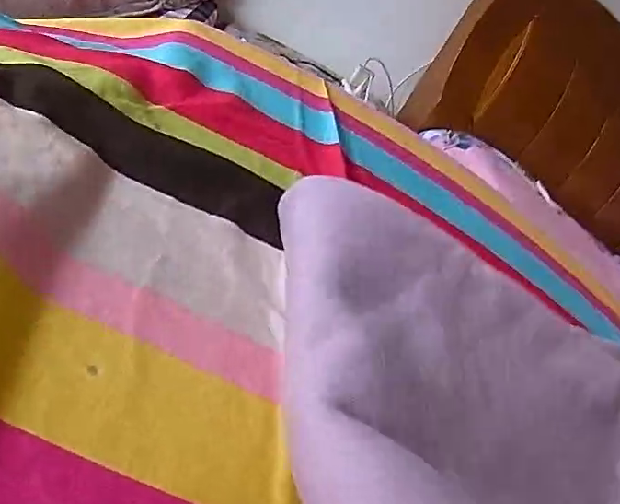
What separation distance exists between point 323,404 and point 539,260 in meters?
0.427

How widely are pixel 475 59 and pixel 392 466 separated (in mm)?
1572

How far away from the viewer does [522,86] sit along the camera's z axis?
4.930 ft

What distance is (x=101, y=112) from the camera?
0.807 ft

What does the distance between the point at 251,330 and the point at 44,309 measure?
6.8 centimetres

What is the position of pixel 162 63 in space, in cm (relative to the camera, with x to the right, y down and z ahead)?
(-8.9, -12.9, 35.8)

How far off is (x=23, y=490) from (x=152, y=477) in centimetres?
3.2

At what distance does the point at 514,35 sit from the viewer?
1460mm

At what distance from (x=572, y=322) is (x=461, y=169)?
193 millimetres

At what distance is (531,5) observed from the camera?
1.418 meters

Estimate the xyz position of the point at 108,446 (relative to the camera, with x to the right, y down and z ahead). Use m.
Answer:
(-0.047, 0.046, 0.122)

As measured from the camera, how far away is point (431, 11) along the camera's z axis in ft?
5.061

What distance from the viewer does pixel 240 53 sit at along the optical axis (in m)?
0.465

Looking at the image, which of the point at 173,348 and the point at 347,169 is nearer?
the point at 173,348

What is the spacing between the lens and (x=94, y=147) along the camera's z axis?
221mm

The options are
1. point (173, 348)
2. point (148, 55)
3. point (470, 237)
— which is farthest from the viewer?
point (470, 237)

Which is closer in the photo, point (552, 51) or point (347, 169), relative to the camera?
point (347, 169)

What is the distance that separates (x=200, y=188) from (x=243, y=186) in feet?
0.092

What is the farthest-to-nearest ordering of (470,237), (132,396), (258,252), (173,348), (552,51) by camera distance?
(552,51) > (470,237) > (258,252) > (173,348) > (132,396)

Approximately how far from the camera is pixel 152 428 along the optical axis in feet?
0.438

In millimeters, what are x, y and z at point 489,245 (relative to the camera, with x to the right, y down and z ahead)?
(145, -11, 441)

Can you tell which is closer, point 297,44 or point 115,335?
point 115,335

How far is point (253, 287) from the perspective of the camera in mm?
204
